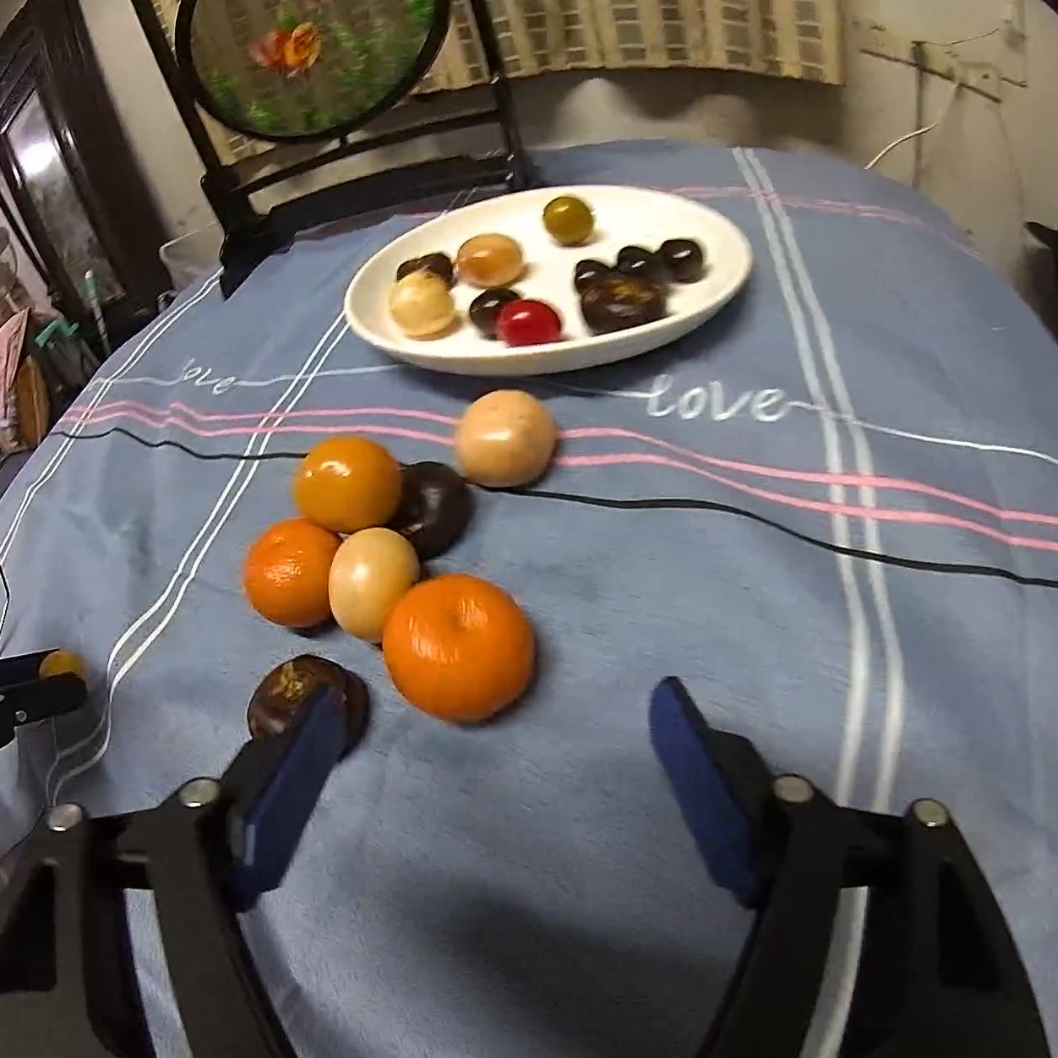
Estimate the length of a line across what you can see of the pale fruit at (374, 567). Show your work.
Actual size ≈ 3.7 cm
Endpoints: (339, 624), (397, 533)
Apparent size = √((397 − 339)² + (624 − 533)²) = 108 px
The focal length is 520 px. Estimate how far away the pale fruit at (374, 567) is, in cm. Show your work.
Distance from the camera = focal length × actual size / apparent size = 520 × 3.7 / 108 = 17.8 cm
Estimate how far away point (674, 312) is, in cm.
25.6
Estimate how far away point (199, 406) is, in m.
0.330
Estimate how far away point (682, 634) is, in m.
0.162
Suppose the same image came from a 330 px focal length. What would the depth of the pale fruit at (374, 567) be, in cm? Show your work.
Distance from the camera = focal length × actual size / apparent size = 330 × 3.7 / 108 = 11.3 cm
